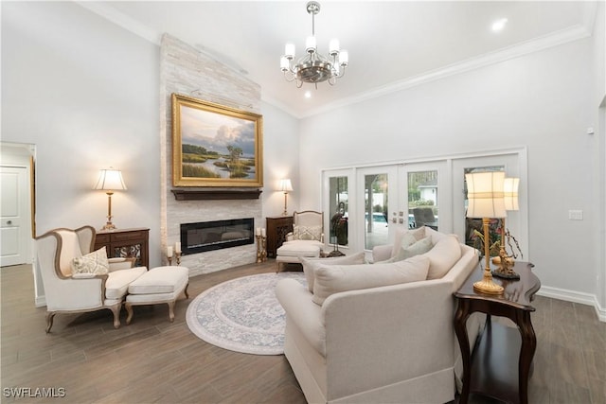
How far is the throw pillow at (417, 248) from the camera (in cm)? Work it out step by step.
Opposite edges: (397, 256), (432, 242)
Real size ~ 35.0 cm
Size in the image = sqrt((432 - 397)**2 + (256 - 242)**2) = 38 px
Focal length ~ 260 px
Depth = focal length * real size / size in the image = 260 * 35.0 / 38 = 239.5 cm
